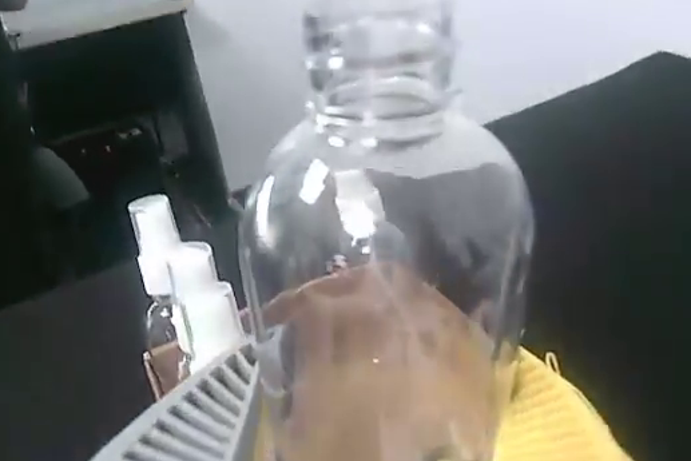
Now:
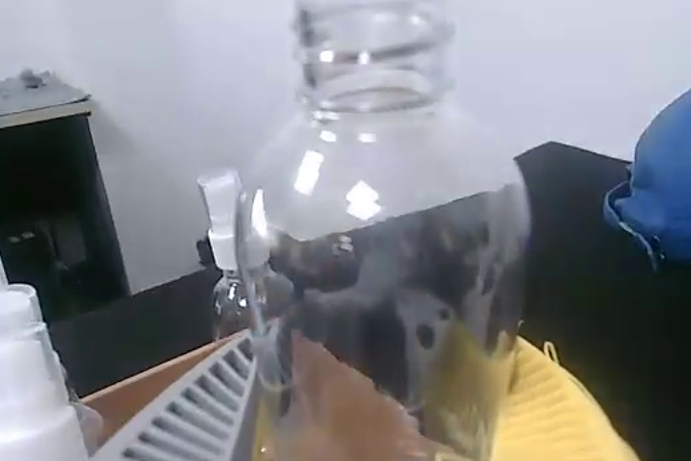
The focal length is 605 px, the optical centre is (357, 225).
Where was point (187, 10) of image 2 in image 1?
out of view
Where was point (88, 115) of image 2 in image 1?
[184, 13]
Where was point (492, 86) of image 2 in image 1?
out of view
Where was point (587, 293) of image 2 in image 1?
[684, 228]
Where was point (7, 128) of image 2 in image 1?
[109, 26]
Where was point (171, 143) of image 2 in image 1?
[263, 41]
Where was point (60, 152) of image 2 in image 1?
[159, 49]
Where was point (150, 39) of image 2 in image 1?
out of view
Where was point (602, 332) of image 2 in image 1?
out of view
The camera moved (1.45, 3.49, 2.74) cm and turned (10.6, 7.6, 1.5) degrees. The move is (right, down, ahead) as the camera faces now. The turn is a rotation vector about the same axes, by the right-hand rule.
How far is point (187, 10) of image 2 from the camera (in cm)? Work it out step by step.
Same point in image 1: out of view, so can't triangulate
Depth by eye ≈ 128.9 cm
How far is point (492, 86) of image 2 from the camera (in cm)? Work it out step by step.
Same point in image 1: out of view, so can't triangulate
Depth by eye ≈ 84.5 cm
